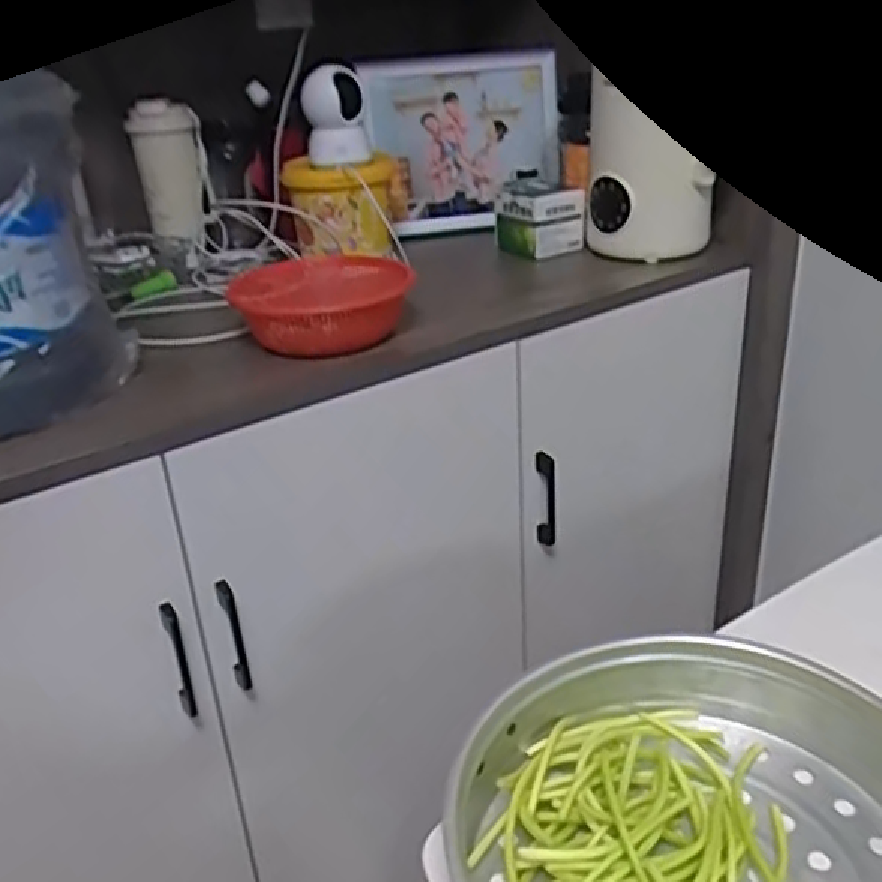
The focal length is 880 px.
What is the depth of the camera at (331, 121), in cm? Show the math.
Edge pixels: (328, 62), (343, 166)
Real size ≈ 12.5 cm
Size in pixels = sqrt((343 - 328)^2 + (166 - 62)^2) = 105 px
Distance = focal length * real size / size in pixels = 880 * 12.5 / 105 = 104.8 cm
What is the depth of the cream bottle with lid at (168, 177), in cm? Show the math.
Edge pixels: (159, 98), (170, 238)
Real size ≈ 18.3 cm
Size in pixels = sqrt((170 - 159)^2 + (238 - 98)^2) = 140 px
Distance = focal length * real size / size in pixels = 880 * 18.3 / 140 = 115.0 cm
